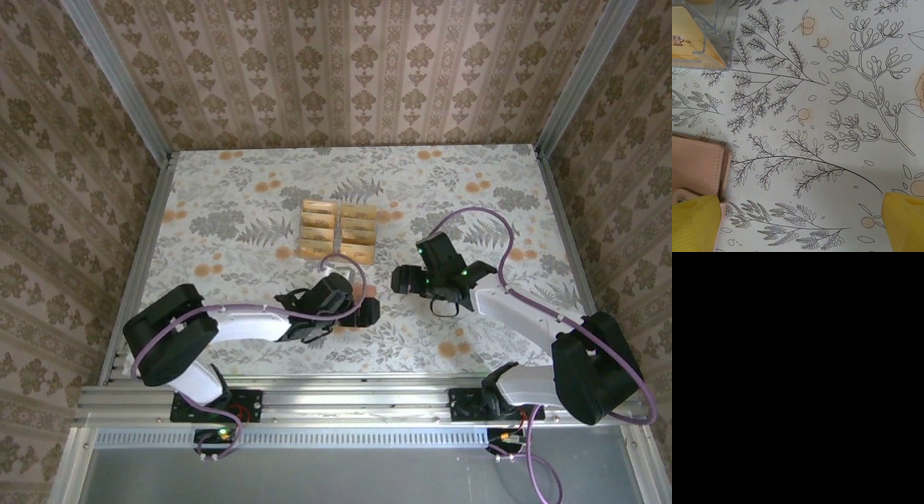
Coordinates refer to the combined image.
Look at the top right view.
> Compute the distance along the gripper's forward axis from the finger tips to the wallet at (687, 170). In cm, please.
7.3 centimeters
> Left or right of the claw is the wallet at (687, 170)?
left
